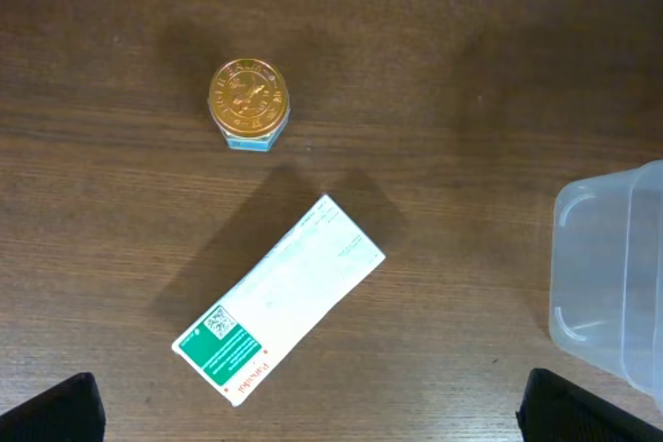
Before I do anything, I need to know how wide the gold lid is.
approximately 3.9 cm

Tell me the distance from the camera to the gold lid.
approximately 21.7 cm

